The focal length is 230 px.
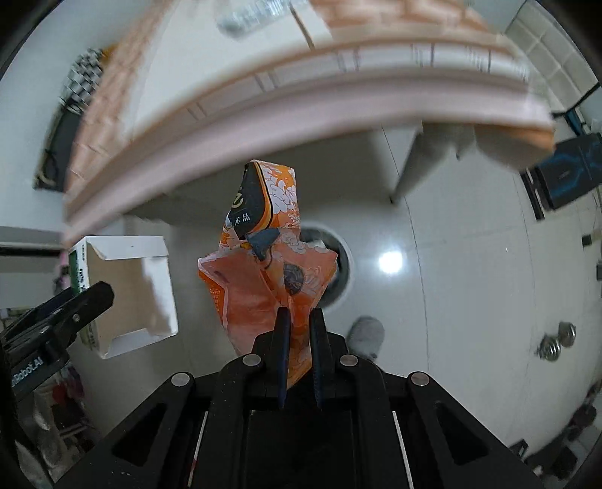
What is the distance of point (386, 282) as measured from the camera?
2.565 feet

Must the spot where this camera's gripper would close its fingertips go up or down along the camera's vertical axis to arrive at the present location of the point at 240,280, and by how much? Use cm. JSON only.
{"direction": "up", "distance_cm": 2.2}

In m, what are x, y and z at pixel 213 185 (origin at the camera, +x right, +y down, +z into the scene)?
(-0.399, -0.320, 0.989)

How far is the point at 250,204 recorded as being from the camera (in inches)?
5.30

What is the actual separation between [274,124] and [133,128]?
0.164 meters

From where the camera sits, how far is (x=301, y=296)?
12.1cm

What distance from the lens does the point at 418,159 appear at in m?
0.397

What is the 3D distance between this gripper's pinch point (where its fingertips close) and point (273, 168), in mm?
95

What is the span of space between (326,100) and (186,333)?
1.117m

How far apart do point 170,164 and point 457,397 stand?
3.773 feet

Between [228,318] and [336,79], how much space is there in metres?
0.179

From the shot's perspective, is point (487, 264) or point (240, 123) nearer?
point (240, 123)

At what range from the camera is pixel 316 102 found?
0.469 ft

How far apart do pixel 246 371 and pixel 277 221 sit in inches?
3.42

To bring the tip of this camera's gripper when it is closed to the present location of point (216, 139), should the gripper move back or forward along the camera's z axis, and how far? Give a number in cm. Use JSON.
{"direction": "forward", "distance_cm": 3.1}

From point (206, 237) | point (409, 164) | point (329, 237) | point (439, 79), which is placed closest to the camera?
point (439, 79)

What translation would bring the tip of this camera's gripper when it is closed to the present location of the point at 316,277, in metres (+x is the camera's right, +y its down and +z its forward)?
(0.008, -0.024, 0.000)

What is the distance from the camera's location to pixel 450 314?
713 millimetres

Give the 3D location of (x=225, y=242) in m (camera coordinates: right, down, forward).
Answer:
(-0.046, -0.008, 0.139)

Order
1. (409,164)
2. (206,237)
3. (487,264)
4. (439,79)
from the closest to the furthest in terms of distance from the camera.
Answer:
(439,79), (409,164), (487,264), (206,237)

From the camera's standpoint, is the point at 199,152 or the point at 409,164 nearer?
the point at 199,152

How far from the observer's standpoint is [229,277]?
0.127m

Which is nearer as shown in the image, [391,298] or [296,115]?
[296,115]

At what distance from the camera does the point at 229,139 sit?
160 millimetres

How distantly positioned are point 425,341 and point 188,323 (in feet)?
3.344

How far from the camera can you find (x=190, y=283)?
3.210 feet

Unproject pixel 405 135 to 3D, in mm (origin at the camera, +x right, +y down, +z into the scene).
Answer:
(426, -483, 780)
